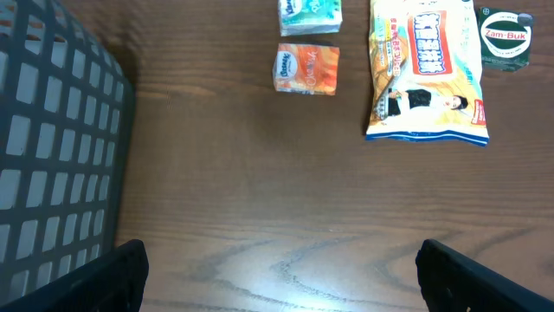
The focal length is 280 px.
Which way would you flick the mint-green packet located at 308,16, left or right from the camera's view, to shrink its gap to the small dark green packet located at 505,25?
Right.
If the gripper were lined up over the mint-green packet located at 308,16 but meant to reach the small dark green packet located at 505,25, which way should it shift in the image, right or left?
Right.
